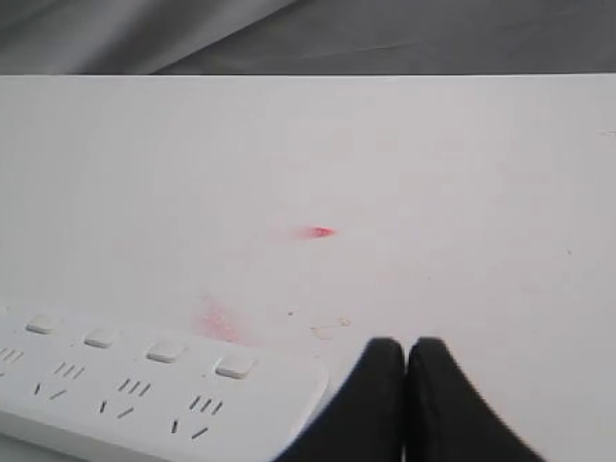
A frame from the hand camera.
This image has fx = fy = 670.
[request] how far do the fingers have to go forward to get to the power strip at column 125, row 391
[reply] 7.2 inches more.
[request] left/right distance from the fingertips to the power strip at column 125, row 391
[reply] 5.1 inches left, more or less.
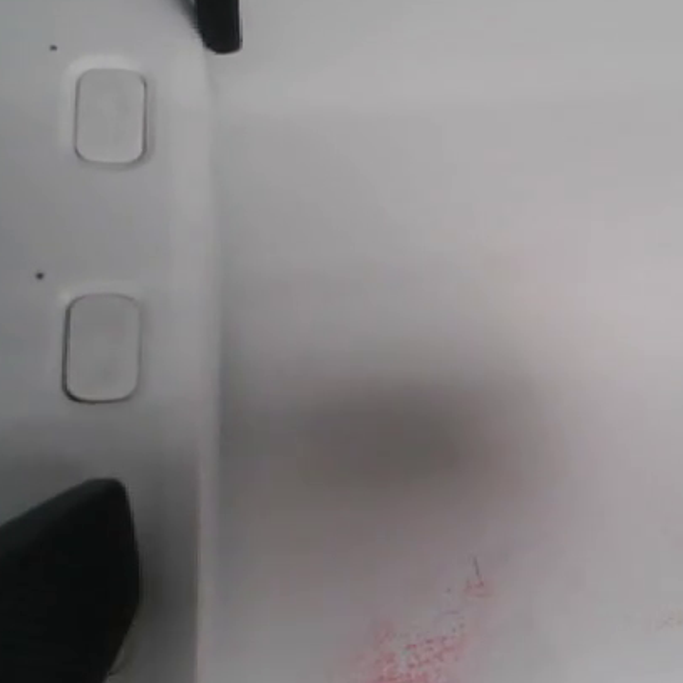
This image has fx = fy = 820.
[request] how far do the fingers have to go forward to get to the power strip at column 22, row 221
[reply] 1.5 inches more.
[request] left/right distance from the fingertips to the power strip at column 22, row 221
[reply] 2.9 inches left, more or less.
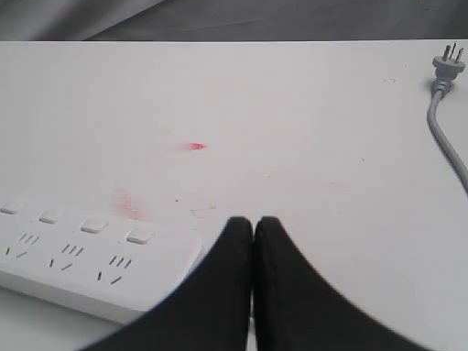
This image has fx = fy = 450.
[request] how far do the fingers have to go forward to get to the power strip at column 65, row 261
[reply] 6.8 inches more.
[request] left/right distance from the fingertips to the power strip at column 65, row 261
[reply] 5.0 inches left, more or less.
